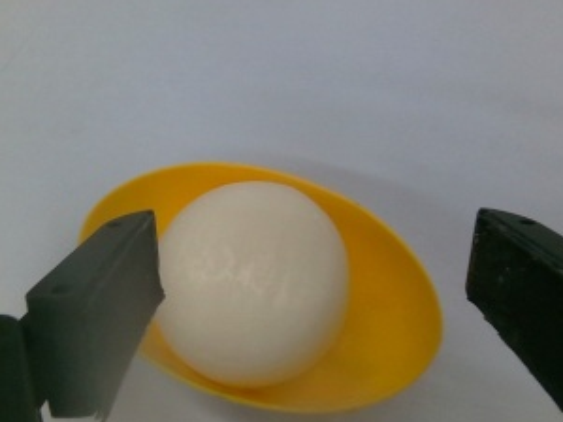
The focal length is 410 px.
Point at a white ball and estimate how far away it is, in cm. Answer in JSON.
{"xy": [253, 249], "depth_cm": 13.0}
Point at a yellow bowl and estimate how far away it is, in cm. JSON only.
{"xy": [381, 355], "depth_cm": 13.8}
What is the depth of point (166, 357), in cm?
13.3
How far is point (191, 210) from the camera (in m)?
0.14
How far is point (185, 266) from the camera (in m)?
0.13
